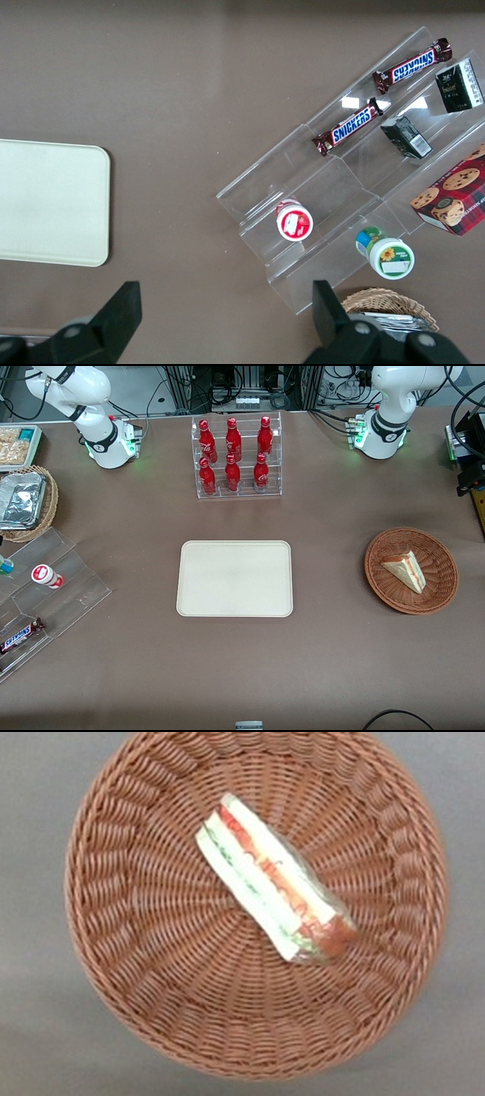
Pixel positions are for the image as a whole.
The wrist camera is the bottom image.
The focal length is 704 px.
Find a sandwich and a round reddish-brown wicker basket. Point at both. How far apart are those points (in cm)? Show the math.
Sandwich: pixel (274, 879), depth ≈ 49.0 cm
Round reddish-brown wicker basket: pixel (152, 930), depth ≈ 58.6 cm
Offset in the image plane ≈ 11.0 cm
Depth offset = 58.6 - 49.0 = 9.6 cm
Distance = sqrt(offset in the image plane^2 + depth offset^2) = sqrt(11.0^2 + 9.6^2) = 14.6 cm
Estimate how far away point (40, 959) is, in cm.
60.4
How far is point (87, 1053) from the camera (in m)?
0.627
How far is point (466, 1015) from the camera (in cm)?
62.1
